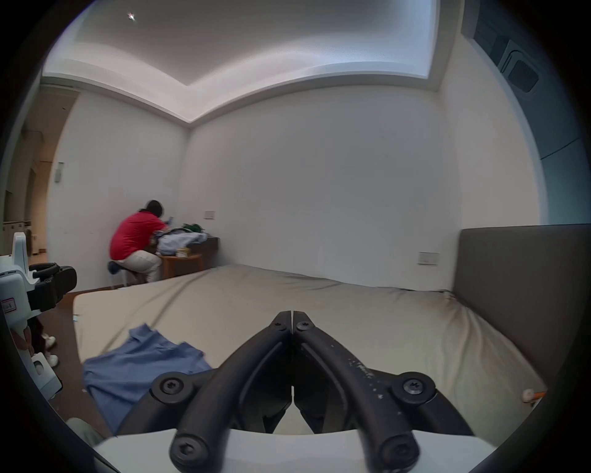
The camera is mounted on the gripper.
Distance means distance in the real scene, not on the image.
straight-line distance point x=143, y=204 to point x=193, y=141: 1.14 meters
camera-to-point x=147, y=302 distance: 0.62 meters
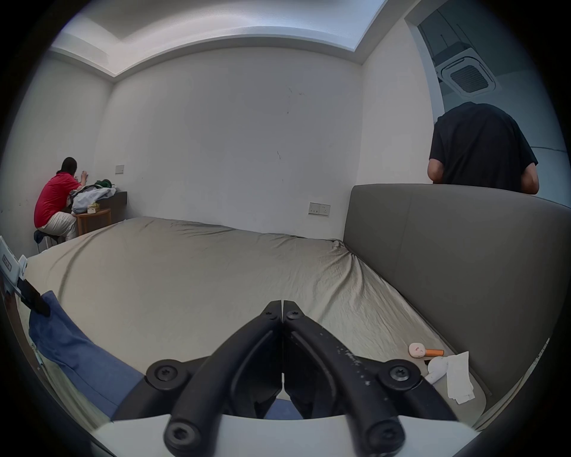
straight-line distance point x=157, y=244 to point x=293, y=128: 1.30 meters
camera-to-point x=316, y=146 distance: 1.27 meters
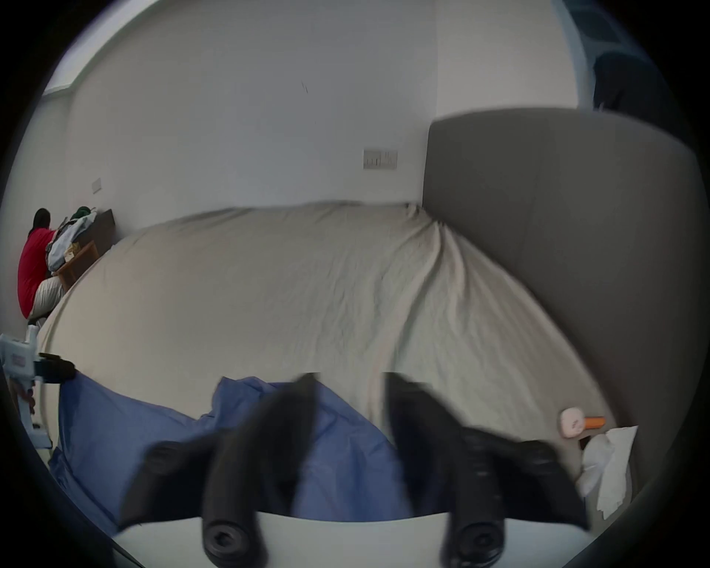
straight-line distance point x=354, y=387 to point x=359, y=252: 0.40 meters
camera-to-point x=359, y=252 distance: 0.58 meters
